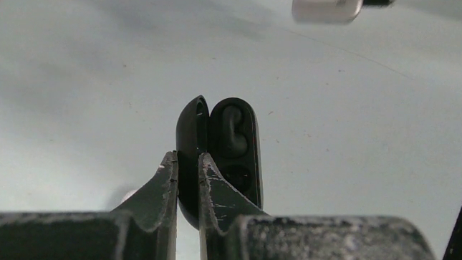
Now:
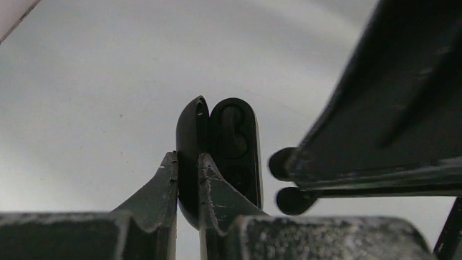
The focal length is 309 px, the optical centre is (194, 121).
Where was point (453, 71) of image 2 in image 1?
moved
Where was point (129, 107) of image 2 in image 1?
[132, 56]
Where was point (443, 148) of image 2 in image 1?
moved
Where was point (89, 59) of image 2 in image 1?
[84, 13]
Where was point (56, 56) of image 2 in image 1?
[50, 14]
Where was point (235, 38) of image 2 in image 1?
out of view
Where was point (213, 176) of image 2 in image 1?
on the gripper
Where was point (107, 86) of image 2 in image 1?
[107, 37]
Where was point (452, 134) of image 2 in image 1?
moved
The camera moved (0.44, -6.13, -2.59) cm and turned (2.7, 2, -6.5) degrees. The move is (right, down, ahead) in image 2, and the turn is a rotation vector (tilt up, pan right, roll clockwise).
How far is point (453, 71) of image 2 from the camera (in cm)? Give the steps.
Same point in image 1: it moved, so can't triangulate
Depth ~ 8.3 cm
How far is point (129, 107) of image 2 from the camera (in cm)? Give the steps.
Same point in image 1: (132, 56)
Lens distortion: small
With the camera's turn undone = (132, 56) rotated by (-2.7, -2, 6.5) degrees = (128, 63)
Shift in y = 63 - 107 = -44 px
Pixels from centre = 63 - 121 = -58 px
Depth = (focal length * move down - pixels from centre * move ahead) / shift = (309 * (-6.13) - (-58) * (-2.59)) / (-44) = (-1894.17 - 150.22) / (-44) = -2044.39 / (-44) = 46.5 cm
